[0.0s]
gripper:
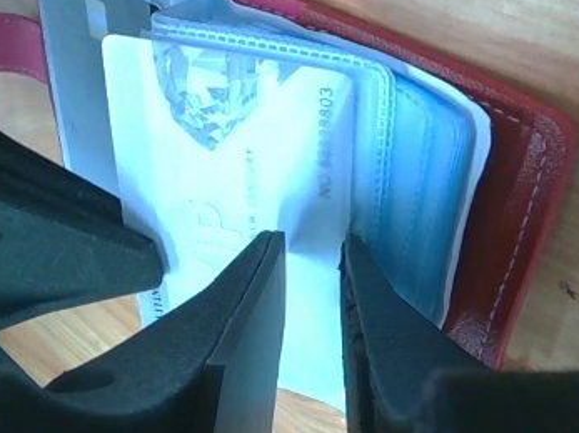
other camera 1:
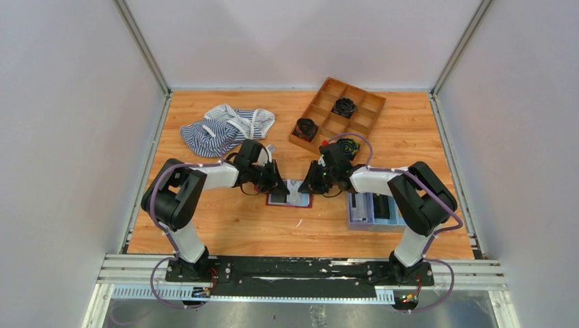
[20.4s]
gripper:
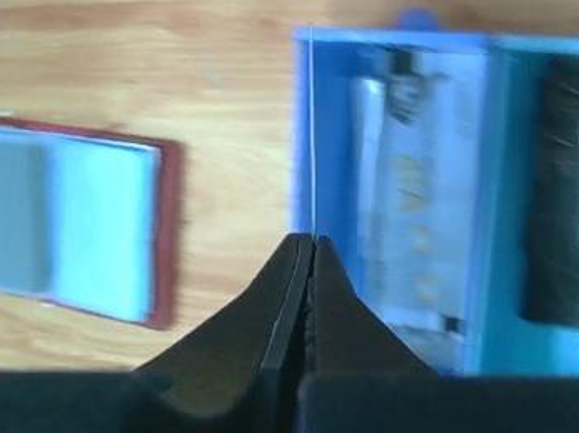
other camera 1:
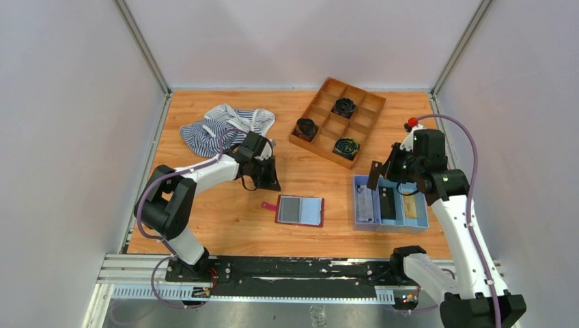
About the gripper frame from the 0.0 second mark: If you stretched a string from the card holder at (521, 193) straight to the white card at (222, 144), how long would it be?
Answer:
The distance is about 2.5 inches.
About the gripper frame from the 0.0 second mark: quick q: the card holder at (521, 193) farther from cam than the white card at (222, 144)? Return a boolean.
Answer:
false
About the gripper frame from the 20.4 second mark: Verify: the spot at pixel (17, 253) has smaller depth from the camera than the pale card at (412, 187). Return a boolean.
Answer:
false
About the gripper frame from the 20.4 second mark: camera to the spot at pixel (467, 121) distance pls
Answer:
Approximately 12.2 inches.
